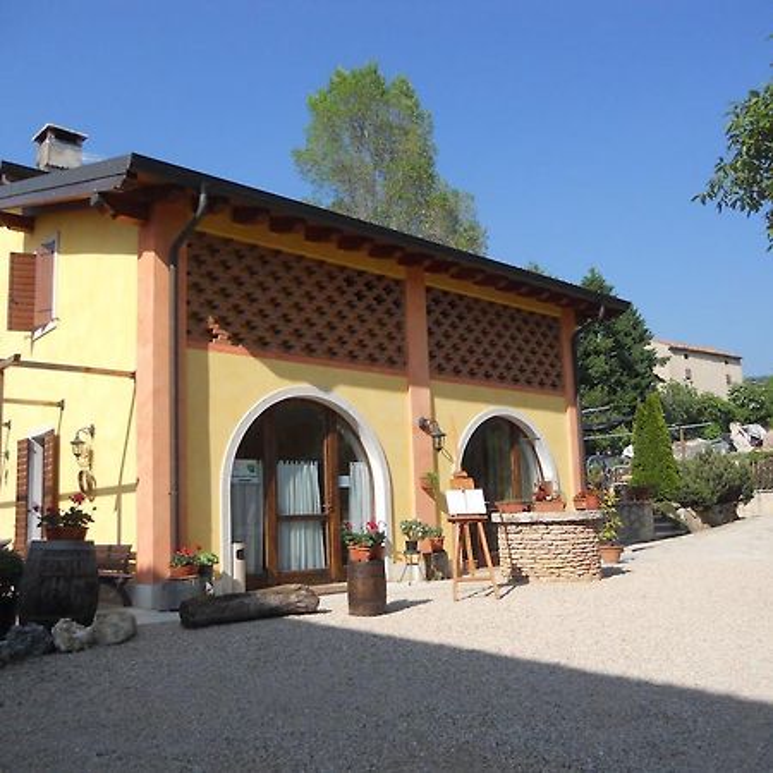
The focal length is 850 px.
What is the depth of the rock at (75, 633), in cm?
594.1
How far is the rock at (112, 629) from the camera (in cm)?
619.1
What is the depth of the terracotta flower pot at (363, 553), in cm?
742.6
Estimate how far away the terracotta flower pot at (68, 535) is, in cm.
701.2
